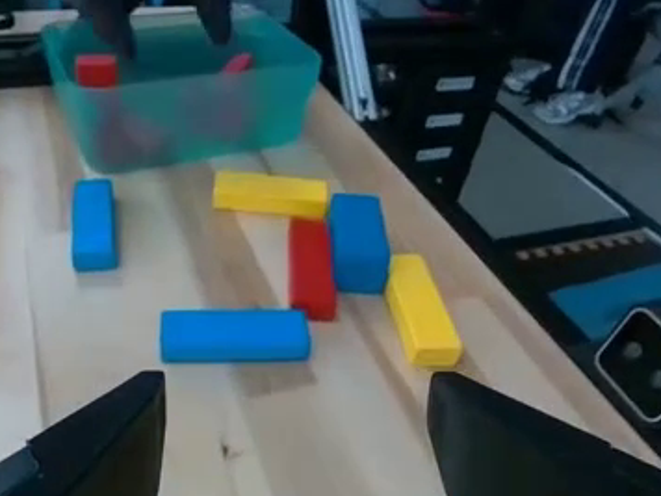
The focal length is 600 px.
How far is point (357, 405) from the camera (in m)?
0.29
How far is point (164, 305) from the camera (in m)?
0.33
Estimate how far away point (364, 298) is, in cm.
34.9
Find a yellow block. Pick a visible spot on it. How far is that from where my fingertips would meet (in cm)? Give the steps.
Where the fingertips would meet: at (302, 400), depth: about 11.0 cm
Yellow block: at (433, 346), depth: about 30.5 cm
Forward = object depth - fingertip depth = 30.5 - 11.0 = 19.5 cm
Right of the fingertips: about 8.5 cm
Down from the fingertips: about 0.7 cm
Straight-line distance = sqrt(forward^2 + right^2 + down^2) = sqrt(19.5^2 + 8.5^2 + 0.7^2) = 21.3 cm
